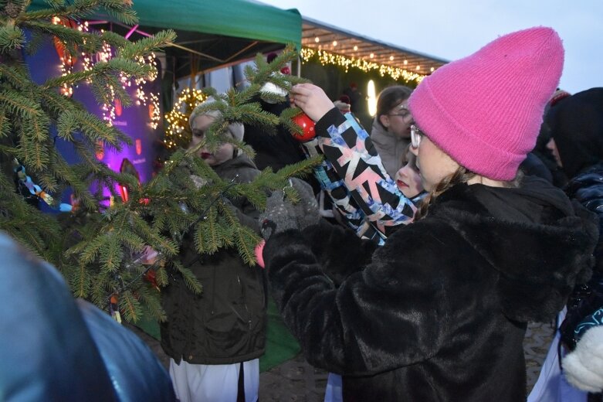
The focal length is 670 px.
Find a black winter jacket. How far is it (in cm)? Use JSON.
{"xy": [221, 296], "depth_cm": 206.9}
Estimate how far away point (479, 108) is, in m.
1.283
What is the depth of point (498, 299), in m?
1.240
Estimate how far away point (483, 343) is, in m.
1.269
